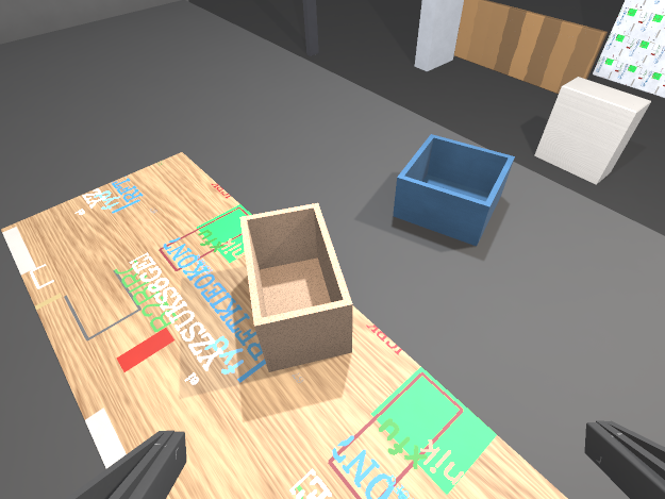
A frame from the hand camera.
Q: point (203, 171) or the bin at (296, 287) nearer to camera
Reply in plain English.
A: The nearer one is the bin at (296, 287).
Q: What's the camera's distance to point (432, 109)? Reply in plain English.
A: The camera is 222.8 cm from point (432, 109).
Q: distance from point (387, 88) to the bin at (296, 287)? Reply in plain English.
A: Approximately 223.0 cm.
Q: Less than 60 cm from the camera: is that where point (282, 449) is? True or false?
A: true
